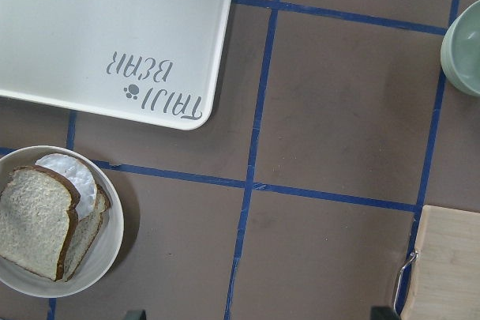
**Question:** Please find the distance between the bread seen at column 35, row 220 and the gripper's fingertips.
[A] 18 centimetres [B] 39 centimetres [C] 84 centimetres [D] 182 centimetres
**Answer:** [B] 39 centimetres

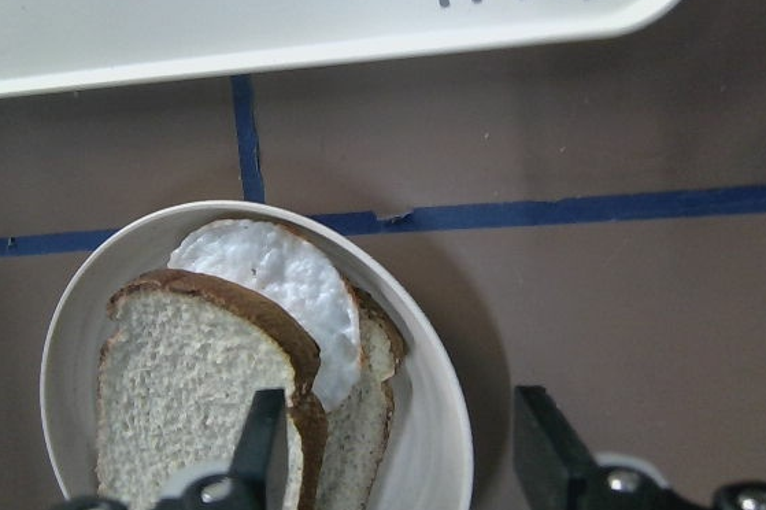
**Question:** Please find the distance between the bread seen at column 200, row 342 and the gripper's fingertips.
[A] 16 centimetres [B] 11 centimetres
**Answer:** [B] 11 centimetres

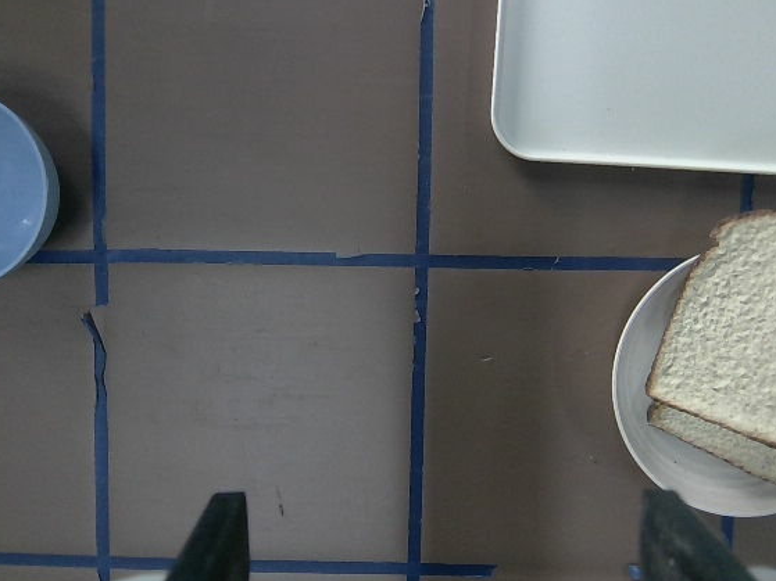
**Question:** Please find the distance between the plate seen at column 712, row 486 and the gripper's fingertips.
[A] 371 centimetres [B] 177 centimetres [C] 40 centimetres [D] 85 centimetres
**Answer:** [C] 40 centimetres

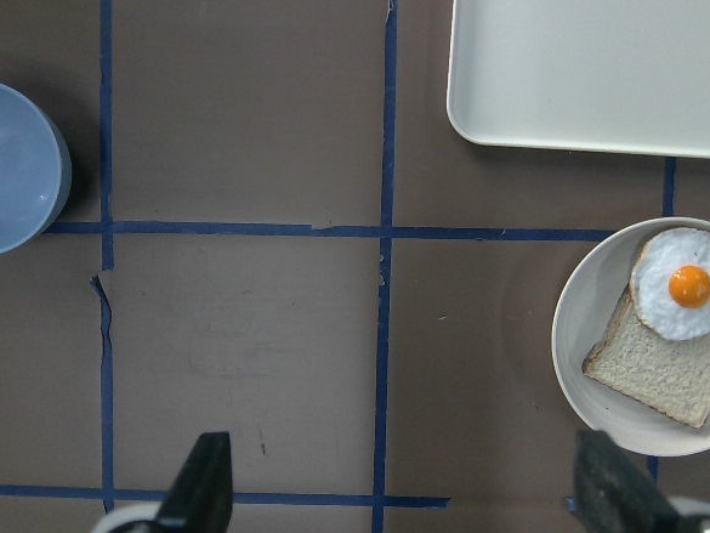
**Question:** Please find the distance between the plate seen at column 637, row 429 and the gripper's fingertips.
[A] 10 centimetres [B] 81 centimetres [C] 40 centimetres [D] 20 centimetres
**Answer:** [C] 40 centimetres

